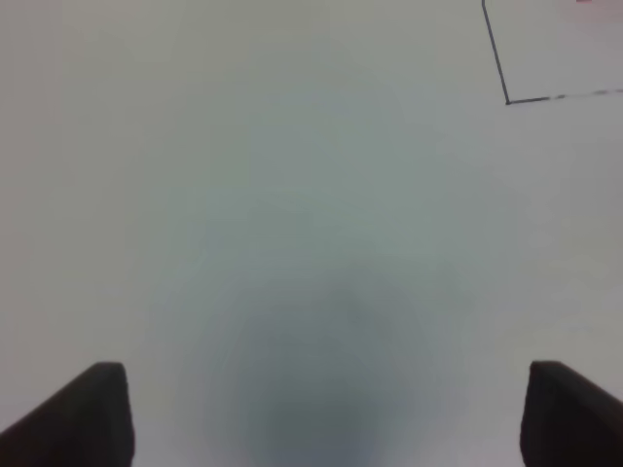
The surface at column 288, row 354 lies at roughly 0.421 m from the camera.
By my estimate, the surface at column 441, row 22 is 0.511 m from the camera.
Between the surface at column 257, row 292 and the surface at column 565, row 445, the one more in the foreground is the surface at column 565, row 445.
Looking through the camera, the surface at column 381, row 319 is about 0.431 m away.
Straight-line distance, the surface at column 13, row 238 to the surface at column 565, row 445: 0.433 m.
The camera sees the surface at column 13, row 238 at a depth of 0.444 m.
Relative to the camera, the surface at column 262, row 68 sits at a depth of 0.494 m.
